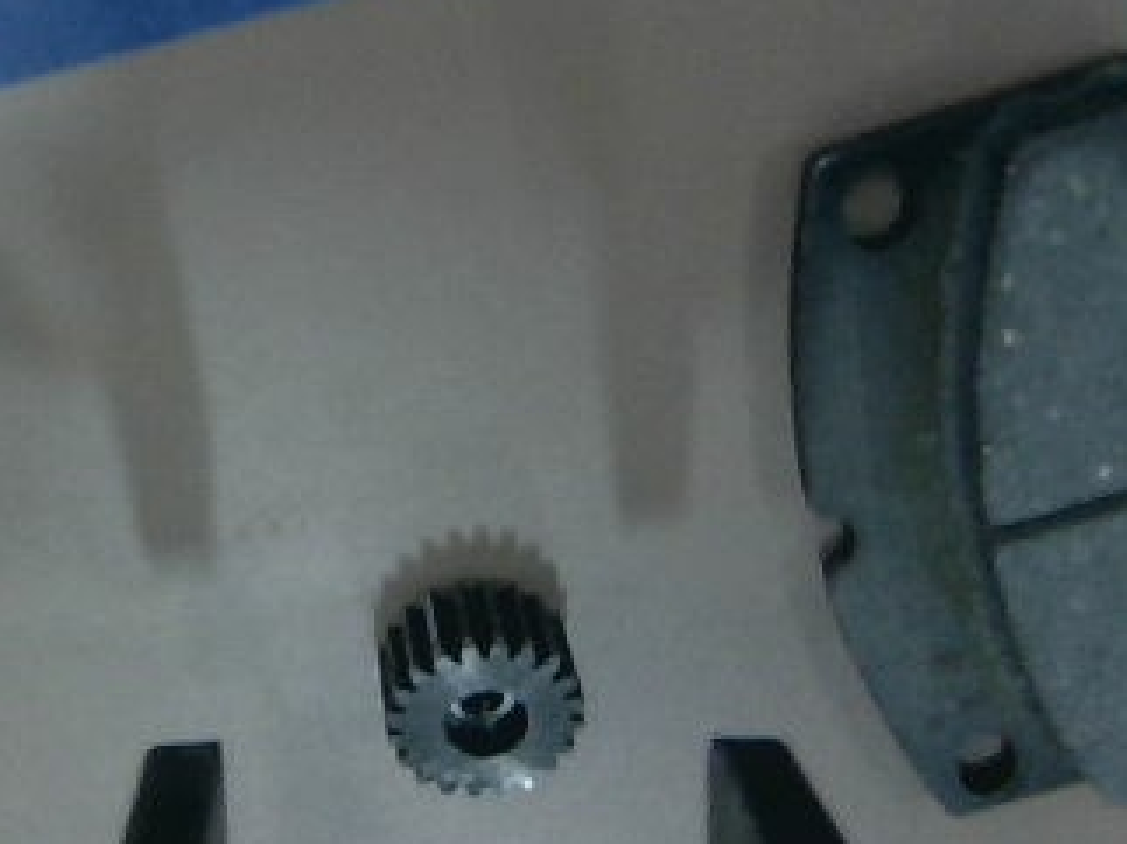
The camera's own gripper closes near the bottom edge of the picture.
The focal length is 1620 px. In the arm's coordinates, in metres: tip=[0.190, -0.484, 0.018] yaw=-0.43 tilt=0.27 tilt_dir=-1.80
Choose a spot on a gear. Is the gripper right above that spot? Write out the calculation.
Gear: pixel (481, 674)
Spot straight below the gripper: (444, 719)
Offset right in the picture ≈ 0.004 m
Offset up in the picture ≈ 0.005 m
Picture right, in the arm's axes = (cos(yaw), sin(yaw)) = (cos(-0.43), sin(-0.43)) = (0.909, -0.417)
Picture up, in the arm's axes = (-sin(yaw), cos(yaw)) = (0.417, 0.909)
Move = offset right × picture right + offset up × picture up = 0.004 × (0.909, -0.417) + 0.005 × (0.417, 0.909) = (0.006, 0.003) m
Target = tip + move = (0.190, -0.484) + (0.006, 0.003) = (0.196, -0.481) m
Distance to move = √(0.006² + 0.003²) = 0.007 m
Lined up (within 0.02 m)? 0.007 < 0.02, so yes
